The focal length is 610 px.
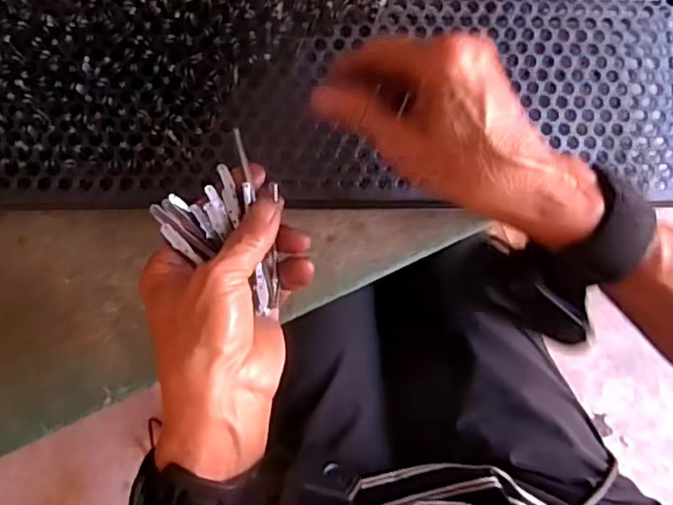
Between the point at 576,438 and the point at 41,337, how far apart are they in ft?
1.288

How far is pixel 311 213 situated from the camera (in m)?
0.431

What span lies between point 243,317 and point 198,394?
40mm

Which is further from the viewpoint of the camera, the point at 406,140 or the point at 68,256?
the point at 68,256

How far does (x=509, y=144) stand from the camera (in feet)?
0.918

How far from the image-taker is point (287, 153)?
1.199 feet

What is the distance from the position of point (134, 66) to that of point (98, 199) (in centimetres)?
8.1

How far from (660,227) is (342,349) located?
0.827 ft

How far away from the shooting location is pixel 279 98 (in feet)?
1.203

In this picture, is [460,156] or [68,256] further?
[68,256]

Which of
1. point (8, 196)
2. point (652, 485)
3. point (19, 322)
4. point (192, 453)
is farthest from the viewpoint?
point (652, 485)

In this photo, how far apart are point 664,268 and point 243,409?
0.199 m

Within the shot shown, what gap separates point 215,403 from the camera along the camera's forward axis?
0.905 feet

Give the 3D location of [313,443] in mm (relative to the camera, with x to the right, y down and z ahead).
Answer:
(-19, 132, 458)

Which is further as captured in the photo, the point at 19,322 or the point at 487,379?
the point at 487,379

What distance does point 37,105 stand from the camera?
0.330m

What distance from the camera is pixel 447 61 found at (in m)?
0.271

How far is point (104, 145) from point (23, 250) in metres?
0.118

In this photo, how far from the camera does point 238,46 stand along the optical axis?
354 millimetres

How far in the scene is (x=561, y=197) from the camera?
0.287 metres

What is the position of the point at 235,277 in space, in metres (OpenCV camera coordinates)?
(-0.049, 0.011, 0.289)

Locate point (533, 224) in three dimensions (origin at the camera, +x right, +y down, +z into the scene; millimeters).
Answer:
(88, -15, 290)

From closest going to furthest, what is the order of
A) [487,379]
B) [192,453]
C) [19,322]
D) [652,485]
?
[192,453] → [19,322] → [487,379] → [652,485]
